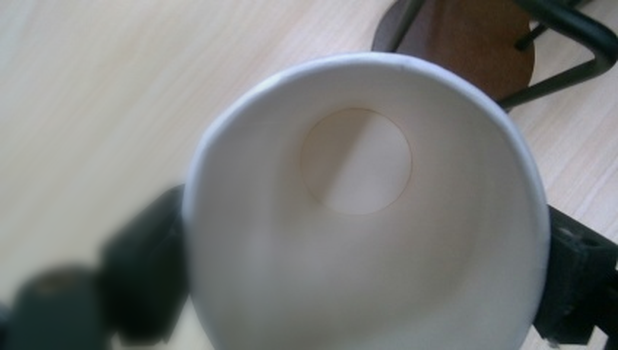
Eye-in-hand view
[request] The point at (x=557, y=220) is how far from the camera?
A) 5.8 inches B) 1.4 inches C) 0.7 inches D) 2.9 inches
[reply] D) 2.9 inches
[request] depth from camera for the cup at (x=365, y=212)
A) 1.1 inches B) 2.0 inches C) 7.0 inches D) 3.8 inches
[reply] C) 7.0 inches
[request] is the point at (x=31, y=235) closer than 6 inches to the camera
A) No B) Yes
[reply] A) No
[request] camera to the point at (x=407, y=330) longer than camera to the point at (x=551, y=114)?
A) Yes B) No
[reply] B) No
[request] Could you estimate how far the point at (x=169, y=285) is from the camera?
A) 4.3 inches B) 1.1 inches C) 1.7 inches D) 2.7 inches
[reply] D) 2.7 inches
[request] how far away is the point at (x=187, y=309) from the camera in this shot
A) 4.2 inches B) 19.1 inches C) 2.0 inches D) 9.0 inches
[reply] D) 9.0 inches
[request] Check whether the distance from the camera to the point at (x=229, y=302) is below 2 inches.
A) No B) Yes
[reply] A) No
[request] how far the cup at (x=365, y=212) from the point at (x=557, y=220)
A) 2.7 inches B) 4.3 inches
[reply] B) 4.3 inches
